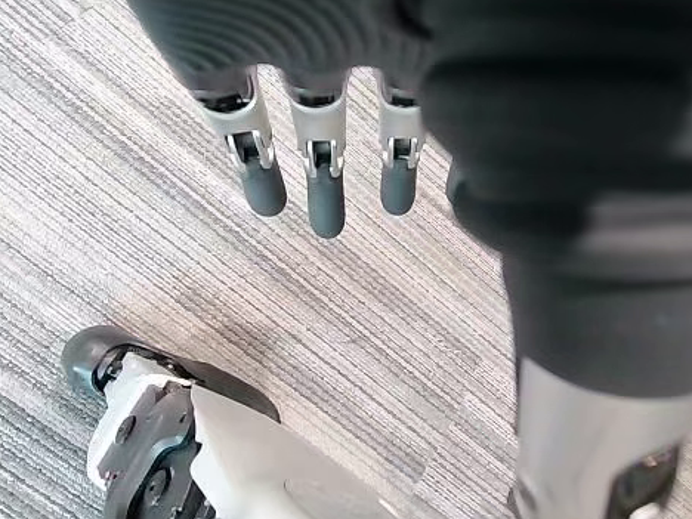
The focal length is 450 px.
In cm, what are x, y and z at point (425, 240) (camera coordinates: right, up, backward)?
(9.8, 2.3, -54.8)

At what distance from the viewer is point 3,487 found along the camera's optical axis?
0.386 meters

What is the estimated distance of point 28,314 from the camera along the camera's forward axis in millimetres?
423

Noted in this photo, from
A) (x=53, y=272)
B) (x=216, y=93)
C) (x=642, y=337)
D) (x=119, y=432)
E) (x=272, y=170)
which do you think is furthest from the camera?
(x=53, y=272)

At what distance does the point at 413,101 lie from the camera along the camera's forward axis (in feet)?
0.343

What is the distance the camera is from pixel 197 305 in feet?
1.503

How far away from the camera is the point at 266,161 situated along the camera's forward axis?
17.0 cm

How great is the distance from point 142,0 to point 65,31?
0.536 m

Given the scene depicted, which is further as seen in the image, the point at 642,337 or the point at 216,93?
the point at 216,93

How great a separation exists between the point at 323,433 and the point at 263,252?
0.205 meters

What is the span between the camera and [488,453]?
50.8 cm

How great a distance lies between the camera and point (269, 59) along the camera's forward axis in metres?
0.076

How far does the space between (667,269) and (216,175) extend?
0.492 m

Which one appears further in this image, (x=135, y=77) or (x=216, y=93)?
(x=135, y=77)

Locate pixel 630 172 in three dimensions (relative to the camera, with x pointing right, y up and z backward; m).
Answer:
(0.027, 0.008, -0.043)

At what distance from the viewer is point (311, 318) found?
48.5 centimetres

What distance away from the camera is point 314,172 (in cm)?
16.8

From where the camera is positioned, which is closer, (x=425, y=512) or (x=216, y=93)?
(x=216, y=93)

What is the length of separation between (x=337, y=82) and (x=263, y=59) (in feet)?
0.070

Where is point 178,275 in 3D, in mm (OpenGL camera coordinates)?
(-172, -17, -461)

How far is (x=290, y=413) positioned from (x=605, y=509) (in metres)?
0.425

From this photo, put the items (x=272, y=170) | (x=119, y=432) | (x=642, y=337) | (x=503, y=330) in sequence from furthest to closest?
(x=503, y=330) > (x=119, y=432) > (x=272, y=170) > (x=642, y=337)
